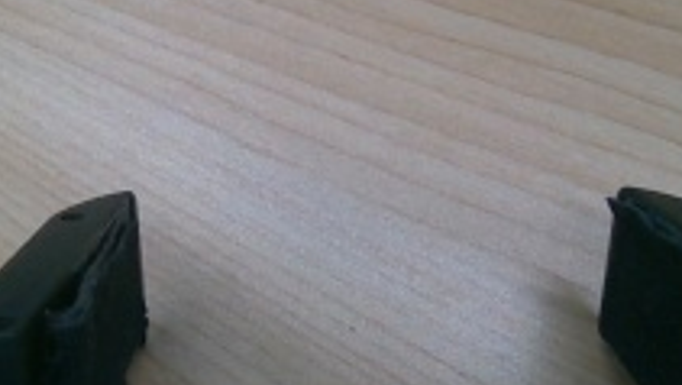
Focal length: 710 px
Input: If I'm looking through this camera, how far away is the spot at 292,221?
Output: Its depth is about 0.114 m.
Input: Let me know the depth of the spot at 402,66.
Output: Estimated at 0.130 m.
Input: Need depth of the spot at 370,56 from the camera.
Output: Estimated at 0.131 m.
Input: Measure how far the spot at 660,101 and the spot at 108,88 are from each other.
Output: Approximately 0.100 m.
